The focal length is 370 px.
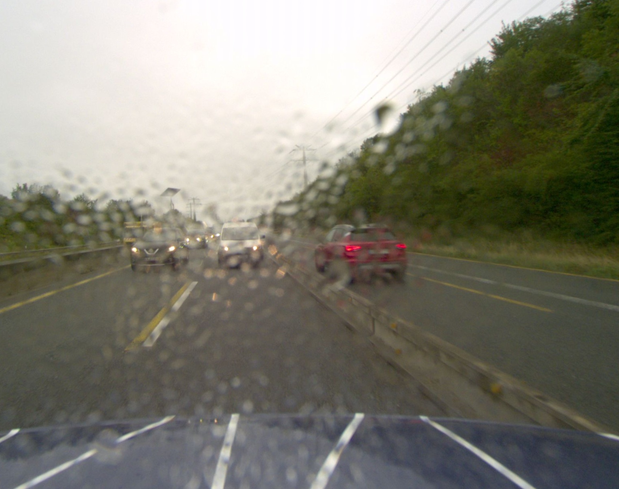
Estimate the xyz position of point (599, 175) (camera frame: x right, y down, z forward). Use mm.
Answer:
(9250, -2346, 14330)

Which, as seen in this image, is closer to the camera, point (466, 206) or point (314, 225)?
point (466, 206)

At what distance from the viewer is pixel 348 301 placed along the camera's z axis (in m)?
5.91

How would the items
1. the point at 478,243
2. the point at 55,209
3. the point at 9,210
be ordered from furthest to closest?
the point at 55,209
the point at 9,210
the point at 478,243

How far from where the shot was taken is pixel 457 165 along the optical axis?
27.5 metres

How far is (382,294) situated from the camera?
24.3ft

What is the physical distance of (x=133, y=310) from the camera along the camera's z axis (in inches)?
287

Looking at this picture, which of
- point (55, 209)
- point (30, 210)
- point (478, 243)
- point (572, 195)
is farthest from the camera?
point (55, 209)

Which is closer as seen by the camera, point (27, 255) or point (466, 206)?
point (466, 206)

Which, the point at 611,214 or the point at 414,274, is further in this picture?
the point at 611,214

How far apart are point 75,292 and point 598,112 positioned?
57.0 ft

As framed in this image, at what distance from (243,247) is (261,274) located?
1437 millimetres

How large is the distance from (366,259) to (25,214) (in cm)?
6050

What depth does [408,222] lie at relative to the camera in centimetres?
3011

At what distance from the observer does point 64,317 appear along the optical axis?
659cm

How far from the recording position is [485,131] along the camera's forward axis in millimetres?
29210

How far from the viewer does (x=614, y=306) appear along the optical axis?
7.98 meters

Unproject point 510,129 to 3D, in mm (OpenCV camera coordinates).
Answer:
(12146, -7339, 26022)

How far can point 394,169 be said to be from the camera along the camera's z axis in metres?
36.8

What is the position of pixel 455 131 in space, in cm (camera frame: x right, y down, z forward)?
(1122, -922, 3243)

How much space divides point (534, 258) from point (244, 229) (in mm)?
10901

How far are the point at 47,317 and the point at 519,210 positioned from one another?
18694 mm

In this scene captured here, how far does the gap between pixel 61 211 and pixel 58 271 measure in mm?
61705
